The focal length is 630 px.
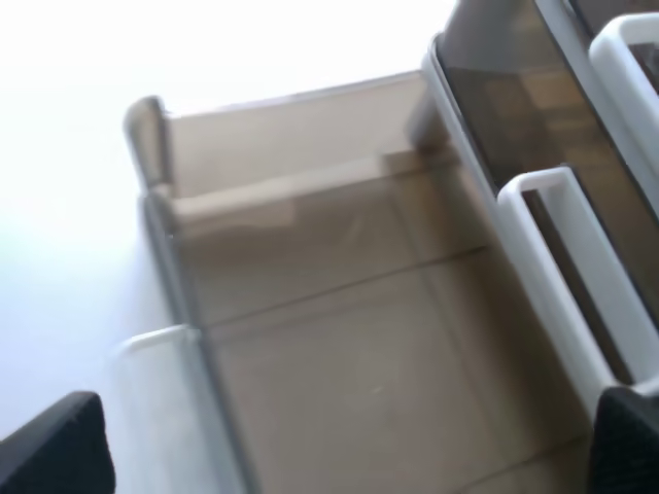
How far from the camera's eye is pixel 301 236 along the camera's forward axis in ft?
1.290

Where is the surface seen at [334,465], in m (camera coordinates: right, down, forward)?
(0.001, 0.120, 0.348)

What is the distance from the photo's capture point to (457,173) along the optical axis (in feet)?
1.436

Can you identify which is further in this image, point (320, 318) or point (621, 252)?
point (320, 318)

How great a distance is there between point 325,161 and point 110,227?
0.140 meters

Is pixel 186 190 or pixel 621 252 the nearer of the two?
pixel 621 252

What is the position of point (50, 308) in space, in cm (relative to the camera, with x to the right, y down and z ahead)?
(-15.2, 3.3, 34.3)

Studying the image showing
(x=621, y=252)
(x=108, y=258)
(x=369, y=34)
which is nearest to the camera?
(x=621, y=252)

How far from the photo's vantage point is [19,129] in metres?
0.376

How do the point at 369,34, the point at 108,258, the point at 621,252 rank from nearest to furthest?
the point at 621,252 < the point at 108,258 < the point at 369,34

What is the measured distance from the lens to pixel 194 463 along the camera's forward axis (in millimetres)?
328

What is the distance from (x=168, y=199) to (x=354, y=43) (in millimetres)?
187

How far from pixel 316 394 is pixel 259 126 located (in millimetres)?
159

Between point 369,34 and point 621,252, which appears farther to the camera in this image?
point 369,34

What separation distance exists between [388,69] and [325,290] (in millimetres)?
177

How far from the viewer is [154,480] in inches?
12.80

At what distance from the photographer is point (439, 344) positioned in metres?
0.389

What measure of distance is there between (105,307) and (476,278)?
0.751 ft

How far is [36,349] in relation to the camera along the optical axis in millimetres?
334

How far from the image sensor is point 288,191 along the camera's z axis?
40.1 cm

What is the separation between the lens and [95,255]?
0.358 metres

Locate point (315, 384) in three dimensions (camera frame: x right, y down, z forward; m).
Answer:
(-0.009, 0.079, 0.362)

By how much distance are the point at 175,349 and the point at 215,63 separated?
199 mm
